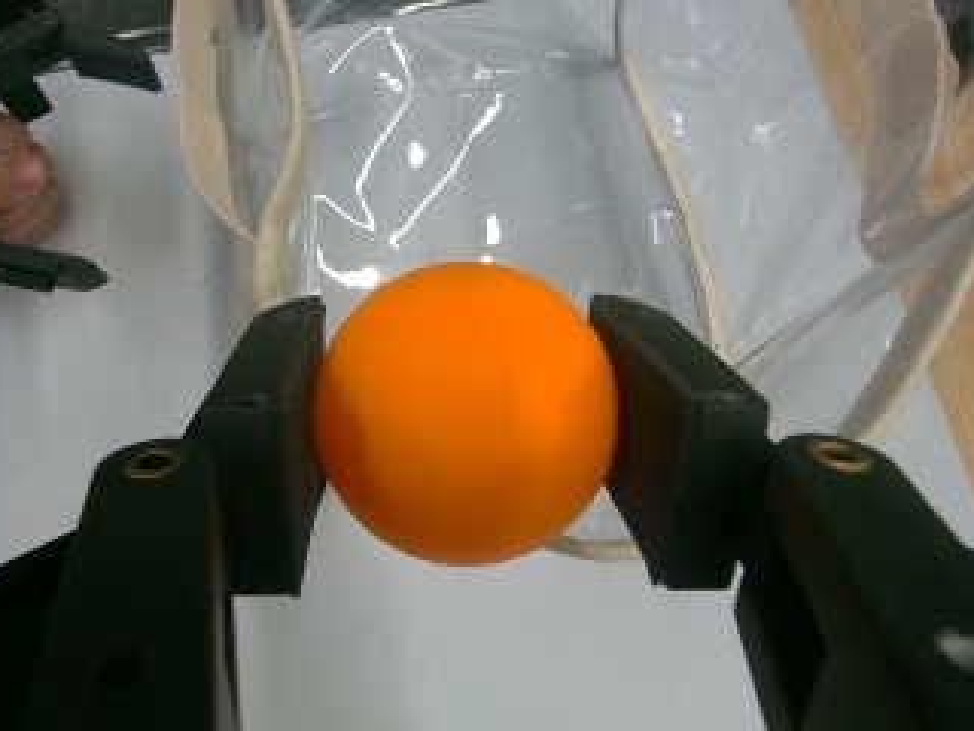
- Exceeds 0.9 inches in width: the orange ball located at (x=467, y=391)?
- Yes.
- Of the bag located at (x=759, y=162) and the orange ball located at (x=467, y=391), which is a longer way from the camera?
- I'd go with the bag.
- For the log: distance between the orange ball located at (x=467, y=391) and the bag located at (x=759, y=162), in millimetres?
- Somewhere around 350 millimetres.
